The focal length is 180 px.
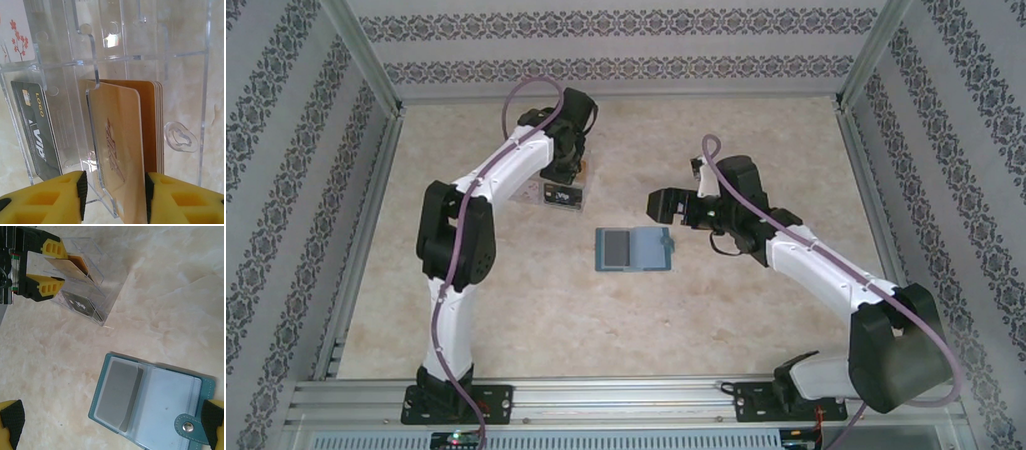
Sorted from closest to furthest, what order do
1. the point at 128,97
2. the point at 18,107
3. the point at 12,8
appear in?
1. the point at 128,97
2. the point at 12,8
3. the point at 18,107

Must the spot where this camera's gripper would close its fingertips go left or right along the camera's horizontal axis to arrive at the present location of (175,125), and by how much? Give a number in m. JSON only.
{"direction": "right", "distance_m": 0.074}

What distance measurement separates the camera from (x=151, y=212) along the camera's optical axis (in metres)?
0.082

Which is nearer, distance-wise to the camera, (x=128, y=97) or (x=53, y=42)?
(x=128, y=97)

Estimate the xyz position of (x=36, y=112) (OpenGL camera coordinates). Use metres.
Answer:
(-0.051, 0.000, -0.124)

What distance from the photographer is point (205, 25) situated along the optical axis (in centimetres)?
19.8

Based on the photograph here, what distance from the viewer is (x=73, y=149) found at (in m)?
0.177

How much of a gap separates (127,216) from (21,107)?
0.108 meters

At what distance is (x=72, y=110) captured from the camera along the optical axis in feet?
0.548

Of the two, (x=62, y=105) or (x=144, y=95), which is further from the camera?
(x=62, y=105)

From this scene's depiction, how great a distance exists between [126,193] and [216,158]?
0.222 meters

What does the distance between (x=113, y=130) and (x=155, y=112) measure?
2.6cm

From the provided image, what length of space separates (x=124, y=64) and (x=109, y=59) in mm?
15

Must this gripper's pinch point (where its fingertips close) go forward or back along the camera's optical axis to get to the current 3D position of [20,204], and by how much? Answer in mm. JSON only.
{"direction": "back", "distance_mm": 33}

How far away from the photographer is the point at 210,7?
19.4 centimetres

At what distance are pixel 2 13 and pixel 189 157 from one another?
245 millimetres

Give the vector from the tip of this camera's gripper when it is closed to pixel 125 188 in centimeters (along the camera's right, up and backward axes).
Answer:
(0.5, -0.5, -0.3)

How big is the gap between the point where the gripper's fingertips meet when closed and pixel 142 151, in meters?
0.026

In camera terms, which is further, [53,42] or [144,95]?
[53,42]

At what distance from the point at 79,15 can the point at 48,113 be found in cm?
9.0

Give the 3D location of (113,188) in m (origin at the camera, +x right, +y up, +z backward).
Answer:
(0.001, -0.046, -0.110)

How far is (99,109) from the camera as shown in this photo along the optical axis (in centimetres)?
10.7

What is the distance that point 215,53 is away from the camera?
21.3 cm

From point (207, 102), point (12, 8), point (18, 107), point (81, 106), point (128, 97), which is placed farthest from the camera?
point (207, 102)

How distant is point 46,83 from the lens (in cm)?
15.3

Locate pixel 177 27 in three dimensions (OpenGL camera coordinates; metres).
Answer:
(0.066, 0.086, -0.186)

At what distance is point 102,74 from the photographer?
17.0 centimetres
